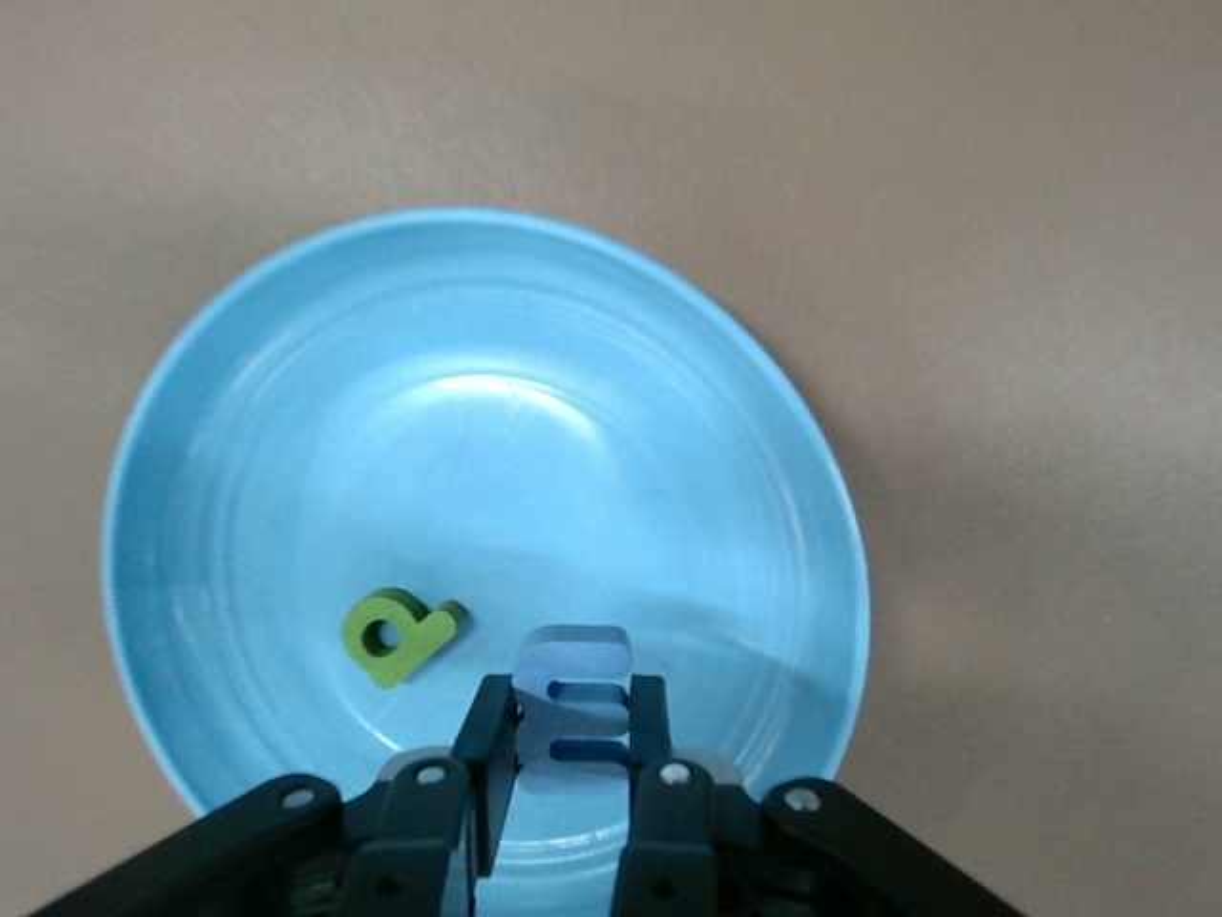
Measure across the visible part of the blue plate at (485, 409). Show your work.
Actual span ≈ 18.8 cm
Edges: (105, 518), (846, 492)
Span in the image = sqrt((846 - 105)^2 + (518 - 492)^2) = 741 px
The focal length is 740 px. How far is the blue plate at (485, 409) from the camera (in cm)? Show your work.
Depth = focal length * actual span / span in the image = 740 * 18.8 / 741 = 18.8 cm
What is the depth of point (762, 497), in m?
0.189
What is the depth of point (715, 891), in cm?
8.6
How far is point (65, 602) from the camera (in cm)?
23.1
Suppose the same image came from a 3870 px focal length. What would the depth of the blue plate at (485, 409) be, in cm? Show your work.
Depth = focal length * actual span / span in the image = 3870 * 18.8 / 741 = 98.2 cm
